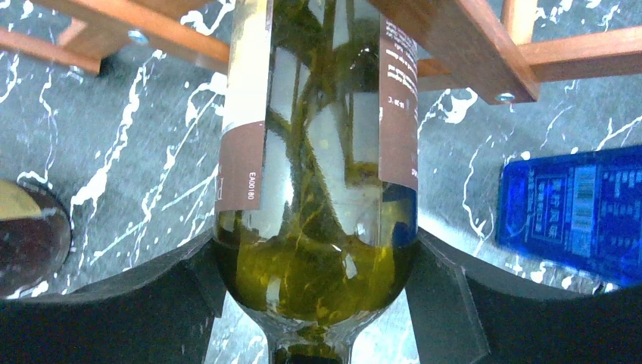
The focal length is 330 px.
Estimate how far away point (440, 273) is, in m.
0.094
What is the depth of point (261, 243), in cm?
9.4
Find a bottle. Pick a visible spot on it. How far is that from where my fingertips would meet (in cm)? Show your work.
Where the fingertips would meet: pixel (317, 227), depth ≈ 14.9 cm
Bottle: pixel (315, 225), depth ≈ 9.1 cm
Forward = object depth − fingertip depth = 9.1 − 14.9 = -5.8 cm
Right of the fingertips ≈ 0.0 cm
Down from the fingertips ≈ -0.8 cm
Total distance = √(forward² + right² + down²) = √((-5.8)² + 0.0² + (-0.8)²) = 5.9 cm
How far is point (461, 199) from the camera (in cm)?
22.0
